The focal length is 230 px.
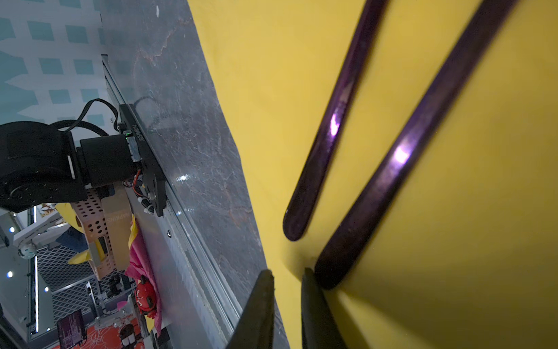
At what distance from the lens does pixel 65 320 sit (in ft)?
8.347

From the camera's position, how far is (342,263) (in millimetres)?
79

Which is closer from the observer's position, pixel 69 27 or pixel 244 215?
pixel 244 215

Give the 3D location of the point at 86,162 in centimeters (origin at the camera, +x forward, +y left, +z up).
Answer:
(28.1, 22.9, 1.5)

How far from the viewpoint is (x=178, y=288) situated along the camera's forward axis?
13.82 inches

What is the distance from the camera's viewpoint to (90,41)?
465 mm

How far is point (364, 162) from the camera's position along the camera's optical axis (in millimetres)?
66

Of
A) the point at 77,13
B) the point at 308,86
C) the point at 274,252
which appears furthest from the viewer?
the point at 77,13

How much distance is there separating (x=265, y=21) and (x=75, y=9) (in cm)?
56.9

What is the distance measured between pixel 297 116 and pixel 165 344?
712 mm

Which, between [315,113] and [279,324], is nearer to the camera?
[315,113]

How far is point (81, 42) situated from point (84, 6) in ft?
0.210

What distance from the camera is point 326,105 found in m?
0.070

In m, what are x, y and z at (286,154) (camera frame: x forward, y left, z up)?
(0.091, -0.003, 0.008)

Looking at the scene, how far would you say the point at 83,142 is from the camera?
11.41 inches

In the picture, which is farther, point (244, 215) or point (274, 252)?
point (244, 215)

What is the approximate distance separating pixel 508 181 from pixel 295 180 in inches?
2.41

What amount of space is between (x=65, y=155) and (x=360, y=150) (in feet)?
1.073

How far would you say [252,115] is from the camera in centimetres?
10.1

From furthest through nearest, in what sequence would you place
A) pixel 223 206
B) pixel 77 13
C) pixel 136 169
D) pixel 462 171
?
1. pixel 77 13
2. pixel 136 169
3. pixel 223 206
4. pixel 462 171

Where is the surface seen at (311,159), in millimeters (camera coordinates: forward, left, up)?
(79, -11, 5)

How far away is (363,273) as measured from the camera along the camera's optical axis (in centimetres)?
7.6

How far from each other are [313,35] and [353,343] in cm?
10.2
